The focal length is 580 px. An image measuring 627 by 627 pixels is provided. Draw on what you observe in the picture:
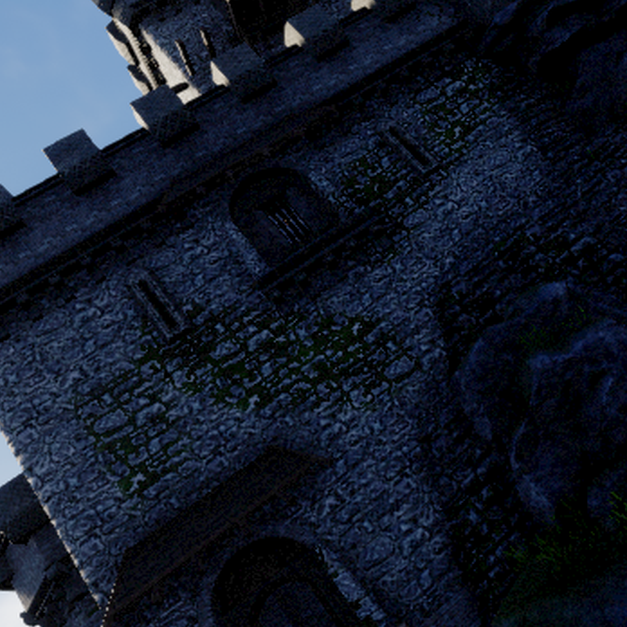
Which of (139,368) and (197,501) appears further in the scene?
(139,368)

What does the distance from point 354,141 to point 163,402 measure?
10295 mm

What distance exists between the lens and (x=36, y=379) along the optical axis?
1742cm

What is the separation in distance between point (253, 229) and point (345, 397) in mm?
6533

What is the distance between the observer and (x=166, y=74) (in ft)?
110

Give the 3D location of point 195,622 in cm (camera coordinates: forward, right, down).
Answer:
(1383, -275, 740)

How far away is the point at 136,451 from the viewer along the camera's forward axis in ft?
52.6

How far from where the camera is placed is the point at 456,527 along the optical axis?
1363 cm

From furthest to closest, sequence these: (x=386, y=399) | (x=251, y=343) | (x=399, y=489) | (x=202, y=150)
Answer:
(x=202, y=150) → (x=251, y=343) → (x=386, y=399) → (x=399, y=489)

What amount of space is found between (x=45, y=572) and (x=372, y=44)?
20.6m

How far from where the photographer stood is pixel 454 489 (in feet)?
45.6

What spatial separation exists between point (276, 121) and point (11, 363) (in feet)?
35.3

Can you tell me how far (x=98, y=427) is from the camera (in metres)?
16.5

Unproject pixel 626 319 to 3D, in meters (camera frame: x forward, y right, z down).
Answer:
(13.31, 7.79, 0.13)

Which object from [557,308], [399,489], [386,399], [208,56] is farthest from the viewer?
[208,56]

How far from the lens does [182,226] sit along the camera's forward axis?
18930 mm

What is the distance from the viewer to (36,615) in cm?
2073

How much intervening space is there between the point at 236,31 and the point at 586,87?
17.8m

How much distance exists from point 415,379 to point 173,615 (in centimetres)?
837

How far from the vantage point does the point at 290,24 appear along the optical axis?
2114cm

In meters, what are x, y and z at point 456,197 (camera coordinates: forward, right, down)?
(18.20, 4.62, -3.66)

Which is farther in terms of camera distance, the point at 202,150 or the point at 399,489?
the point at 202,150

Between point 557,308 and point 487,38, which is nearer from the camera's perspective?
point 557,308
